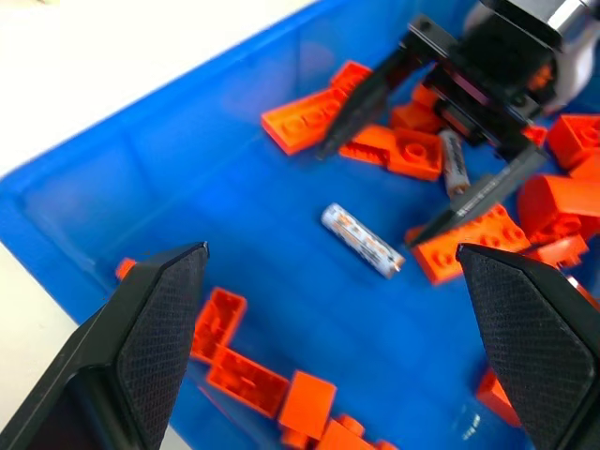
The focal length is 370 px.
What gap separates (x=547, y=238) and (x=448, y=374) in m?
0.10

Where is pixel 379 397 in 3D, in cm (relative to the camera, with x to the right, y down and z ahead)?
(3.5, 7.4, 16.2)

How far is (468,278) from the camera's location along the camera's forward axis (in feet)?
0.32

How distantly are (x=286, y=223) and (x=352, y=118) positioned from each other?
0.07 metres

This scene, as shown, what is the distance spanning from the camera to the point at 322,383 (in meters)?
0.14

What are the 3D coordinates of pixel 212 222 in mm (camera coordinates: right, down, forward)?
(-48, -3, 205)

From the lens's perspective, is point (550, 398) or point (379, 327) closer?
point (550, 398)

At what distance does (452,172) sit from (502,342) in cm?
15.6

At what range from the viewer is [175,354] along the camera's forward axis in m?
0.08

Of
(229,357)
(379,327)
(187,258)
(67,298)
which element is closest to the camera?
(187,258)

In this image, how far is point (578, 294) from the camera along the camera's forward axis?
0.07m

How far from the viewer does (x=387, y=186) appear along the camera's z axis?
8.94 inches

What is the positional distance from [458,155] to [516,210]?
0.05 metres

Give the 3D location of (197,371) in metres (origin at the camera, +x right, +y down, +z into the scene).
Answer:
(-0.042, 0.059, 0.152)

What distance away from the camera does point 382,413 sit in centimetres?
15.8

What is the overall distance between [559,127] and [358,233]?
16.7 cm

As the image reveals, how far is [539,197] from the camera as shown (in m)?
0.20

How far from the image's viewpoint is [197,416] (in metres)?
0.10

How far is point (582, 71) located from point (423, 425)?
0.17 meters

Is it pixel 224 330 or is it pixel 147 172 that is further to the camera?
pixel 147 172

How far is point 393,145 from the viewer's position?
8.97 inches

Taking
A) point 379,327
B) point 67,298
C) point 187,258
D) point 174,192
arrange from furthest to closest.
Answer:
1. point 174,192
2. point 379,327
3. point 67,298
4. point 187,258
